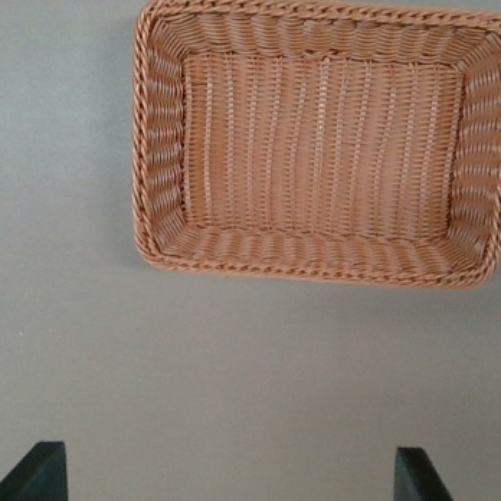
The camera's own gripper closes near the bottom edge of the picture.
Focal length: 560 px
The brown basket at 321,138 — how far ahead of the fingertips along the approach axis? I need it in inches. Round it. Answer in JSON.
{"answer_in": 16}
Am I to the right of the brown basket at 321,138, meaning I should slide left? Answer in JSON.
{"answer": false}
